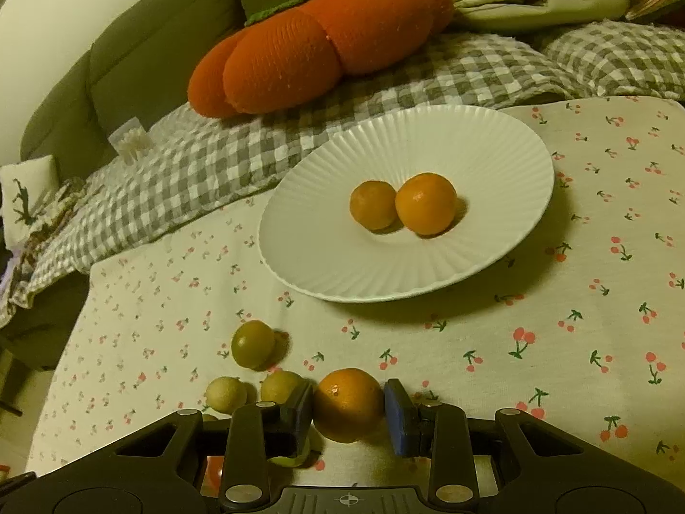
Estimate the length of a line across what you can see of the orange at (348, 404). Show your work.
Real size ≈ 2.9 cm
Edge pixels: (348, 368), (348, 443)
Apparent size = 443 − 368 = 75 px
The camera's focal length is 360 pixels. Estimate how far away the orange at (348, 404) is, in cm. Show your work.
Depth = focal length × real size / apparent size = 360 × 2.9 / 75 = 13.9 cm
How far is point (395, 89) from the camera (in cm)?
32.1
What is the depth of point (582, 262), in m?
0.182
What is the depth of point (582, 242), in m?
0.190
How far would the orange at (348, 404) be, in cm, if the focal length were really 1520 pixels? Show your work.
Depth = focal length × real size / apparent size = 1520 × 2.9 / 75 = 58.8 cm
